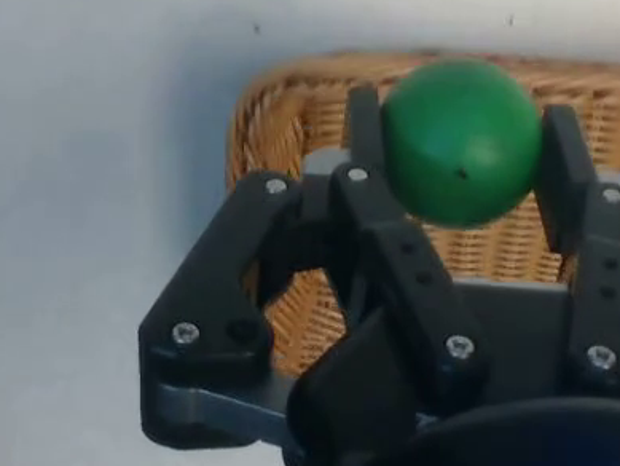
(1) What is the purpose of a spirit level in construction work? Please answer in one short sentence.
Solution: A spirit level is used to check whether a surface is perfectly horizontal or vertical.
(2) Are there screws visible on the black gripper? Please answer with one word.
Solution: Yes
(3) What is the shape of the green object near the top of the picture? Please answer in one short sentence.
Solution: The green object is round, like a sphere.
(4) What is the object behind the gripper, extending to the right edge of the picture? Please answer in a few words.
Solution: A woven wicker basket
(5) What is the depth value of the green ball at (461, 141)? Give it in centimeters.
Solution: approximately 20.6 centimetres
